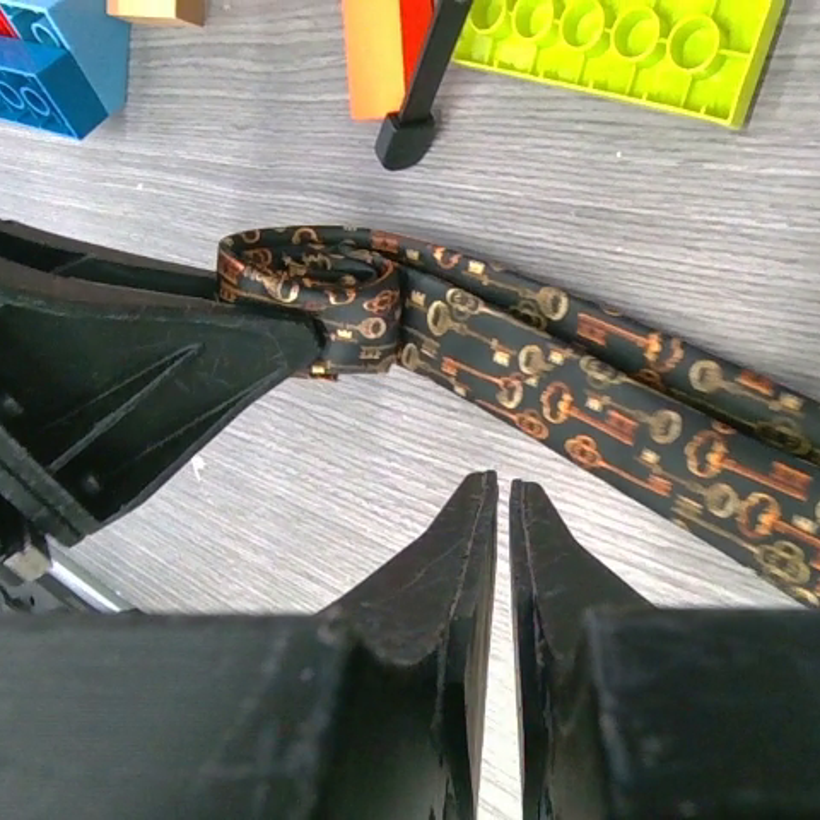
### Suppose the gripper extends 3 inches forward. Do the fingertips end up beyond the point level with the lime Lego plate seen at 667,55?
no

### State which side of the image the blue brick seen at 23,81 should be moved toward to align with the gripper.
right

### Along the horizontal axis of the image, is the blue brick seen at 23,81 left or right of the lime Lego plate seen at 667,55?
left

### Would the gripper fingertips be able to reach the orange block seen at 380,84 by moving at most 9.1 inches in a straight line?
yes

